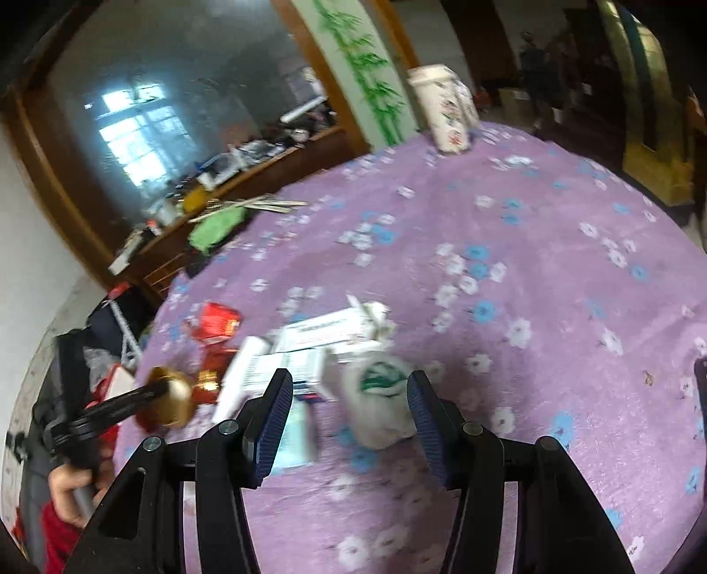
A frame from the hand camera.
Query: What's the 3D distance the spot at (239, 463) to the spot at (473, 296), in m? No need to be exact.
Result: ~0.22 m
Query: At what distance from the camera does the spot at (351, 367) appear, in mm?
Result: ~161 mm
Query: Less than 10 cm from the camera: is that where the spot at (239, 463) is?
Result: yep
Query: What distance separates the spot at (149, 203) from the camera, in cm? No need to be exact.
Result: ~92 cm
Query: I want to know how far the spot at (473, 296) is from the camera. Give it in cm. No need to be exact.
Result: ~22 cm
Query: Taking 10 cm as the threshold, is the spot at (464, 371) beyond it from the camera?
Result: yep
